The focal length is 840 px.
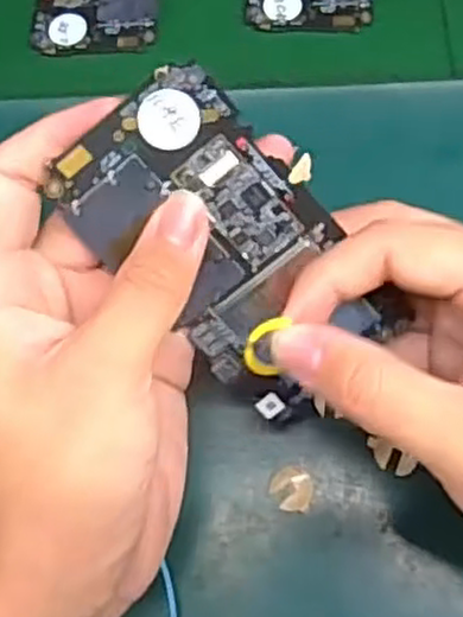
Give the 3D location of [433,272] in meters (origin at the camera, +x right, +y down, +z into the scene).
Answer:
(0.062, -0.012, 0.259)

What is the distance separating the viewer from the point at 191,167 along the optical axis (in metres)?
0.271

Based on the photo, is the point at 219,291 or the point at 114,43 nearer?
the point at 219,291

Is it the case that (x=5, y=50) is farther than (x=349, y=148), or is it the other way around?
(x=5, y=50)

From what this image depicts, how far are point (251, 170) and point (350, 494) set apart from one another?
0.150 m

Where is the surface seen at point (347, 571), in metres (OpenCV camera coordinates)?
(0.046, 0.101, 0.349)

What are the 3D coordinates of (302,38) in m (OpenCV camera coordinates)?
(0.037, -0.140, 0.418)

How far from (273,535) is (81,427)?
0.459 feet

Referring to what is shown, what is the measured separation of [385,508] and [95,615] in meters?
0.133

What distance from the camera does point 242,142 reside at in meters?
0.269

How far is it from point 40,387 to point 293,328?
0.080 metres

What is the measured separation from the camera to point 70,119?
26.5cm

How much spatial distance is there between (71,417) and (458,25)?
0.983 ft

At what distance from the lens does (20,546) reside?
24.9 cm

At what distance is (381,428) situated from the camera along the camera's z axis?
251 mm

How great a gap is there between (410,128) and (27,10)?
0.215 metres

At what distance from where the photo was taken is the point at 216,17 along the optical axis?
16.70 inches

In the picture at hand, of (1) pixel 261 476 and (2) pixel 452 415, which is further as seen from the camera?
(1) pixel 261 476

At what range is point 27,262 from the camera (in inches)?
10.58

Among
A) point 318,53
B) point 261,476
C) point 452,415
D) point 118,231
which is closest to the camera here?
point 452,415

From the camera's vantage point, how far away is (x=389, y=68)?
1.346 feet

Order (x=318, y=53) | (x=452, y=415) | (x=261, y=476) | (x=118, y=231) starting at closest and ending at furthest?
(x=452, y=415) → (x=118, y=231) → (x=261, y=476) → (x=318, y=53)

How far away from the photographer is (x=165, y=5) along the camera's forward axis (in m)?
0.427
